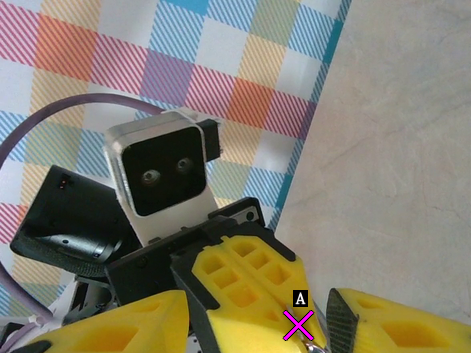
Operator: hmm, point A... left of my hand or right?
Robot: Right.
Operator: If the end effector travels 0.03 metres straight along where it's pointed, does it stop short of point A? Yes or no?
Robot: No.
